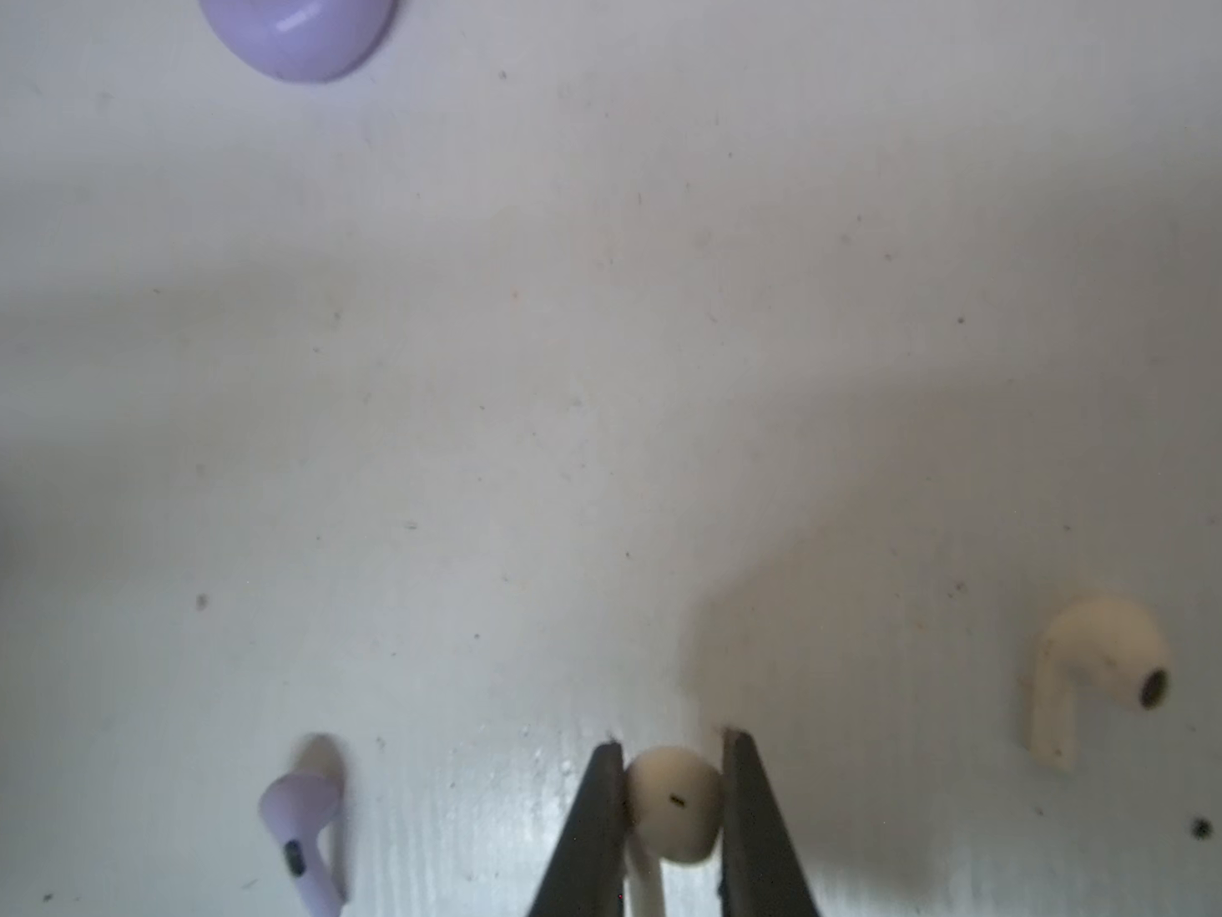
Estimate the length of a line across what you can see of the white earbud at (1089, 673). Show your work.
True span ~ 2.7 cm
Edges: (1029, 718), (1156, 624)
Span in the image = sqrt((1156 - 1029)**2 + (718 - 624)**2) = 158 px
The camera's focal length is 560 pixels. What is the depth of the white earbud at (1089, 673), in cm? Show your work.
Distance from the camera = focal length * true span / span in the image = 560 * 2.7 / 158 = 9.6 cm
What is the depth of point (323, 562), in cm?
13.7
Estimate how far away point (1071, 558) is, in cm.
10.6
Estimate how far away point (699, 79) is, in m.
0.127
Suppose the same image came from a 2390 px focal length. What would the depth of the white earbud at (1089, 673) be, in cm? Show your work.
Distance from the camera = focal length * true span / span in the image = 2390 * 2.7 / 158 = 40.8 cm
